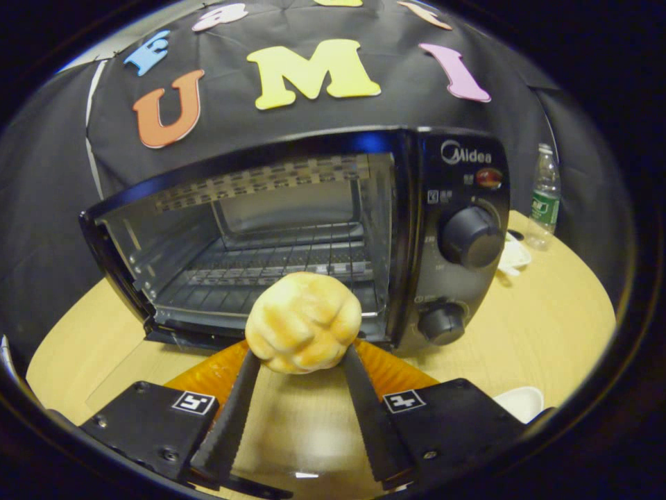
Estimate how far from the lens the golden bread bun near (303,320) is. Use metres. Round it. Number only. 0.11
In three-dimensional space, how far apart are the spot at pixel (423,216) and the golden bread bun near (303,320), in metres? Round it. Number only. 0.09
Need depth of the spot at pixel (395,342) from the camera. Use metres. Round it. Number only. 0.17
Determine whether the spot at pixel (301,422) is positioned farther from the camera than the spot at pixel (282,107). no
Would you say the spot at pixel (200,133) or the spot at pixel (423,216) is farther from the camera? spot at pixel (200,133)
